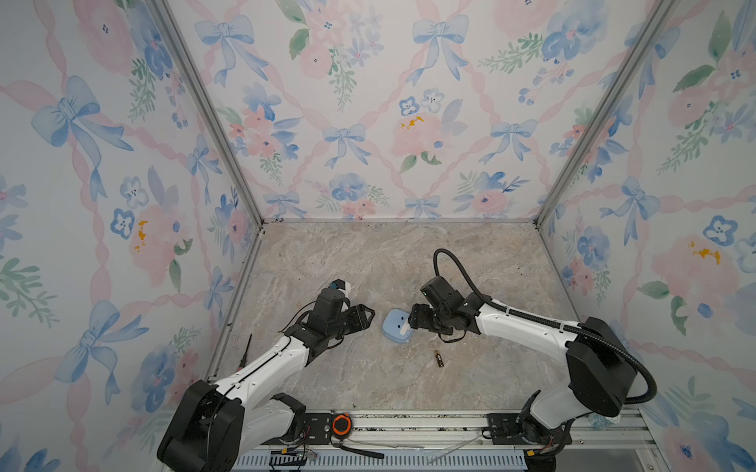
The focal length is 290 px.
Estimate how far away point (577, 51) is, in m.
0.794
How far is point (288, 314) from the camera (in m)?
0.968
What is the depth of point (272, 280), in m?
1.053
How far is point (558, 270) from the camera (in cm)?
113.8
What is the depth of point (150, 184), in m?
0.675
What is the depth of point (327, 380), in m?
0.839
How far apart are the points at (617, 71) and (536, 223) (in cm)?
58.0
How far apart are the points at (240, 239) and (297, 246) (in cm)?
22.3
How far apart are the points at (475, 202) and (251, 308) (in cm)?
93.7
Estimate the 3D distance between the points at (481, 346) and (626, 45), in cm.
91.6
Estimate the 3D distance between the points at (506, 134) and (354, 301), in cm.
75.9
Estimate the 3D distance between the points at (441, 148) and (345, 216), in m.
0.482
